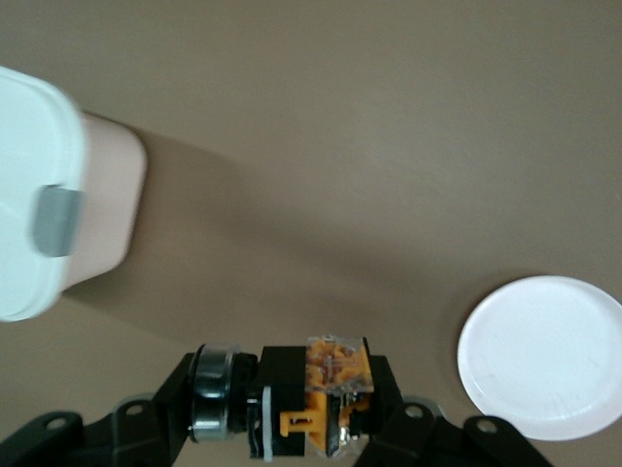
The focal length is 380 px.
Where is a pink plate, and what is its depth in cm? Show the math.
Position in the image: (544, 361)
Edge pixels: (539, 276), (539, 440)
Span in the image = 440 − 276 = 164 px
Actual span ≈ 18.5 cm
Depth = focal length × actual span ÷ span in the image = 380 × 18.5 ÷ 164 = 42.9 cm
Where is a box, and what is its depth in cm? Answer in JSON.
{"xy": [29, 195], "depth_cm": 33.6}
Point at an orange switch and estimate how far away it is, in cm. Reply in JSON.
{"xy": [316, 394], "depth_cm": 12.4}
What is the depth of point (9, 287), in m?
0.352
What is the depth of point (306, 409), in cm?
12.5
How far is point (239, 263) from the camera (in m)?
0.473
